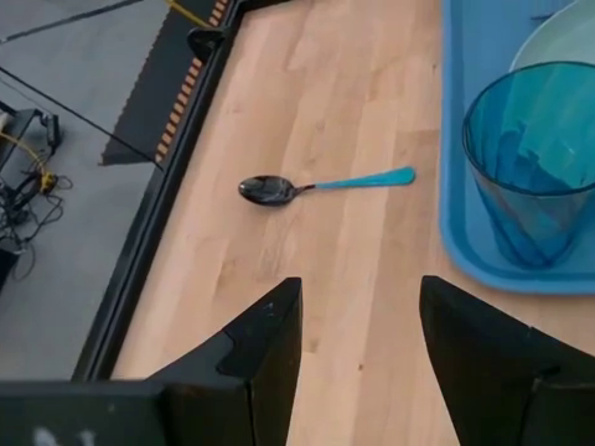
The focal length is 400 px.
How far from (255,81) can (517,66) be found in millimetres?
353

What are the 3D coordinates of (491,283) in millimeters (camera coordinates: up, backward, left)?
(-49, -318, -159)

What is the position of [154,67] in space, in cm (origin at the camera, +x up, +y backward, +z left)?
(88.1, -233.6, 80.6)

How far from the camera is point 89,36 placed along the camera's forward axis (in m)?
2.877

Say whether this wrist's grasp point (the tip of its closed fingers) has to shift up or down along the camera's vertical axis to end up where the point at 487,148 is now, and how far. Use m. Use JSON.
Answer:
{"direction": "up", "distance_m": 0.069}

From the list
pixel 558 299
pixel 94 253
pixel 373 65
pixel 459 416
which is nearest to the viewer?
pixel 459 416

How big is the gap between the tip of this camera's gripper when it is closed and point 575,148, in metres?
0.235

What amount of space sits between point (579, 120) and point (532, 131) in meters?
0.029

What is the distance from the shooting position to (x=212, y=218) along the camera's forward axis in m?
0.515

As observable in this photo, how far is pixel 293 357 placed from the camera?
8.9cm

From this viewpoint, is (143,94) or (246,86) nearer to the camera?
(246,86)

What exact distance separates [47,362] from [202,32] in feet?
5.443

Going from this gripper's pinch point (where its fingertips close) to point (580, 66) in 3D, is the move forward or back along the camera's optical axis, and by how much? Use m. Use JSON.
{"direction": "forward", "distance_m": 0.110}

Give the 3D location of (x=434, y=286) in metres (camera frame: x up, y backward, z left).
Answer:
(-0.015, -0.094, -0.033)

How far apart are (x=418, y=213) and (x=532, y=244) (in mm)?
131

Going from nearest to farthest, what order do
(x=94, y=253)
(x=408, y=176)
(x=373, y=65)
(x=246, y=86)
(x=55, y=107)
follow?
(x=408, y=176) → (x=373, y=65) → (x=246, y=86) → (x=94, y=253) → (x=55, y=107)

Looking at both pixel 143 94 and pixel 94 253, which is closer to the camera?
pixel 94 253

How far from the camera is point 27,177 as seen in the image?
7.596ft

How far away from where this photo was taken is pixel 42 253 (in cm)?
206.5

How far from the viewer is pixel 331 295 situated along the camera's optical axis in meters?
0.398

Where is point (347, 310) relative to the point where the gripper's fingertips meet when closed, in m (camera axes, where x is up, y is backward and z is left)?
(-0.064, -0.276, -0.031)

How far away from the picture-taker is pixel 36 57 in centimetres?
310.5

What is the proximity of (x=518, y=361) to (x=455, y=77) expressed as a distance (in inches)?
16.89

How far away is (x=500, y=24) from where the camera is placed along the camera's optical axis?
43.9 cm

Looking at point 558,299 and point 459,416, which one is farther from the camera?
point 558,299

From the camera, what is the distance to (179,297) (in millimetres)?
484

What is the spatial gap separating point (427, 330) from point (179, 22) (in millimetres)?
2723
